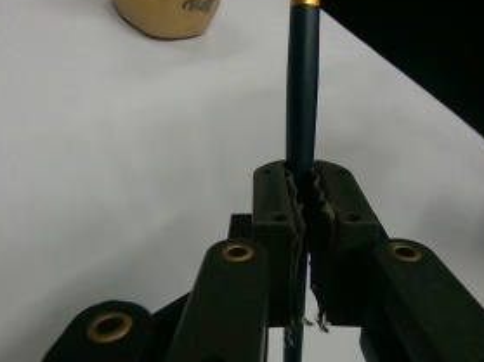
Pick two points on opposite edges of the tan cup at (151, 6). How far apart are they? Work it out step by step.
Real size ≈ 7.9 cm
Endpoints: (113, 6), (217, 6)
Size in the image = 217 - 113 = 104 px
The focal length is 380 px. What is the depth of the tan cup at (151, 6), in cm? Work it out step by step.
Distance from the camera = focal length × real size / size in the image = 380 × 7.9 / 104 = 28.9 cm
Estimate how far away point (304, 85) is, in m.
0.086
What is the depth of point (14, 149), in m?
0.177
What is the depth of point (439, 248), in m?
0.279
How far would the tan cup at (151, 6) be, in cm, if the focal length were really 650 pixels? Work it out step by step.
Distance from the camera = focal length × real size / size in the image = 650 × 7.9 / 104 = 49.4 cm
